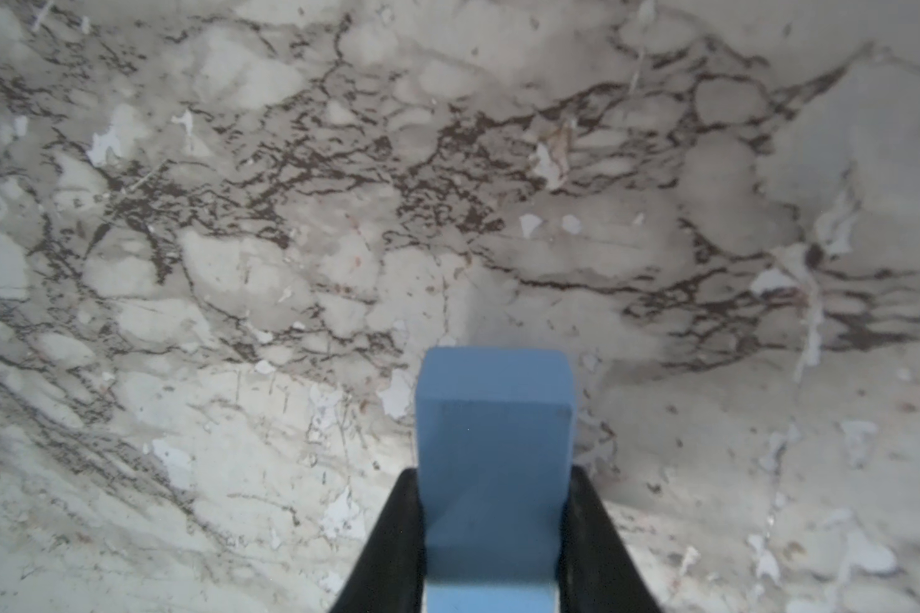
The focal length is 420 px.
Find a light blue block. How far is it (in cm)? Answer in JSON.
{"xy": [497, 408], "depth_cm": 7.6}
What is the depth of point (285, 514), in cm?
12.4
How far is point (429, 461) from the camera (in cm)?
7.9
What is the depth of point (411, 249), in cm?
9.9
